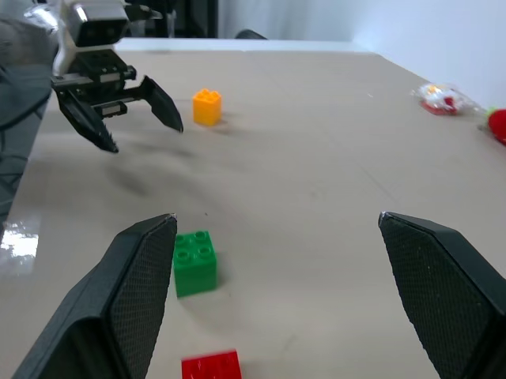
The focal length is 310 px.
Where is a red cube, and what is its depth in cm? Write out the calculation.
Position in the image: (211, 365)
Edge pixels: (181, 364), (239, 364)
Apparent span = 239 - 181 = 58 px
True span ≈ 3.0 cm
Depth = focal length · true span / apparent span = 310 · 3.0 / 58 = 16.0 cm
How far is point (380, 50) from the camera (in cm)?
85.3
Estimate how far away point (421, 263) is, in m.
0.079
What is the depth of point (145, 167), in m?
0.348
